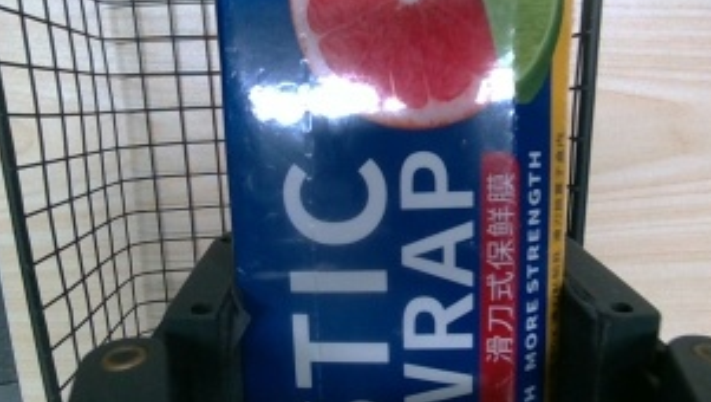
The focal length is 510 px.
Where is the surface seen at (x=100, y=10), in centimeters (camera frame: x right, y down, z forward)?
(-9.4, -7.0, 19.0)

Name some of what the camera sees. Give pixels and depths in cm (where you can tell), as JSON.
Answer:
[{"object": "basket mesh", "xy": [112, 161]}, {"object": "box", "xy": [393, 232], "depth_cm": 7.1}]

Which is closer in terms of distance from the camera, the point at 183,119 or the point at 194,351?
the point at 194,351

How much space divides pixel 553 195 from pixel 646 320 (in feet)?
0.070

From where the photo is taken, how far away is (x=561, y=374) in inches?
3.10

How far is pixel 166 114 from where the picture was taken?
200 millimetres

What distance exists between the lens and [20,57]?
0.630ft

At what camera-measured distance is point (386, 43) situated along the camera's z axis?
0.228ft

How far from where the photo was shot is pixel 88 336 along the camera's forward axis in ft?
0.681

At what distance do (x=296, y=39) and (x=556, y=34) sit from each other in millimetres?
35

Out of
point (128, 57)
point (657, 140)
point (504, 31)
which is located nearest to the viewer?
point (504, 31)

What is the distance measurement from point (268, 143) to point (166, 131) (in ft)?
0.473

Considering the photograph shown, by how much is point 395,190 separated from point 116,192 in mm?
165

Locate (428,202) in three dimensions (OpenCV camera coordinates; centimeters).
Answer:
(1.0, 0.0, 7.1)

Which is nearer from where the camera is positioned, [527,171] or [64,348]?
[527,171]

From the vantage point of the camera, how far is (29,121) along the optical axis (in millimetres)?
196

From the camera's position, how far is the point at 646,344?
0.071 metres

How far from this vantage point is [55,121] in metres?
0.197
